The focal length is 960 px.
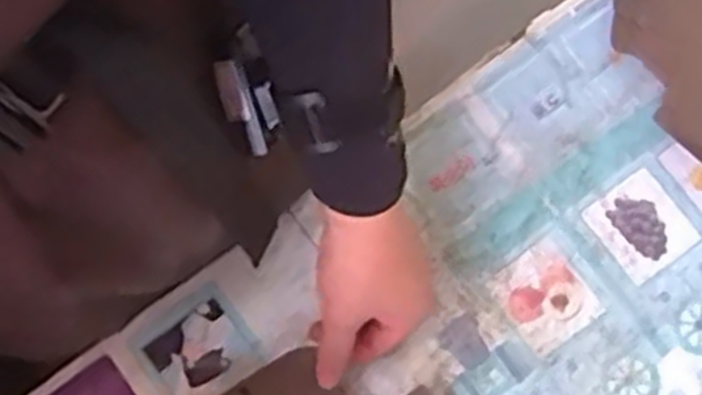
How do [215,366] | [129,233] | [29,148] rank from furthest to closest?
[215,366], [129,233], [29,148]

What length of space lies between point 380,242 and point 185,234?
0.106 m

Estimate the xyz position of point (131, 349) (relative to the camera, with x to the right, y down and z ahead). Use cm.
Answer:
(-14.7, 10.4, 67.6)

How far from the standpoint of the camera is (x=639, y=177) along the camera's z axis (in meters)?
0.671

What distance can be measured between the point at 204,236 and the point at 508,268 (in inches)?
9.14

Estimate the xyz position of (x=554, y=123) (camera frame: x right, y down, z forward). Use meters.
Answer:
(0.147, -0.054, 0.686)

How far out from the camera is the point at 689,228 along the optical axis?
0.661 metres

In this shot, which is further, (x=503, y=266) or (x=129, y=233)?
(x=503, y=266)

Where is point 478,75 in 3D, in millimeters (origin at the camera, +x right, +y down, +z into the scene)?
(93, -89, 701)

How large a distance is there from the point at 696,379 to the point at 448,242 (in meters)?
0.196

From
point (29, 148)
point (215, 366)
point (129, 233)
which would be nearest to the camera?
point (29, 148)

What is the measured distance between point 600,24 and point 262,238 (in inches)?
11.74

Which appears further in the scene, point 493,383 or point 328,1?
point 493,383

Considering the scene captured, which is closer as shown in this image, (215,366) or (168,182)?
(168,182)

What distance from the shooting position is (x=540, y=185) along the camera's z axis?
2.240ft

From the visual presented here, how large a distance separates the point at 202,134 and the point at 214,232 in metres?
0.074

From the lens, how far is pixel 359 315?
1.871 feet

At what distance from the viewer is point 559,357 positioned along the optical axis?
648mm

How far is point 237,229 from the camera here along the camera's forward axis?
0.559m

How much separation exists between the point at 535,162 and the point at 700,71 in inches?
5.26

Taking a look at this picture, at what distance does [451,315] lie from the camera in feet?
2.187

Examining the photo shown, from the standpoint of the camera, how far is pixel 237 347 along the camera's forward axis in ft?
2.195

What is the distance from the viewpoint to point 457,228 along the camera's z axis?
667 millimetres
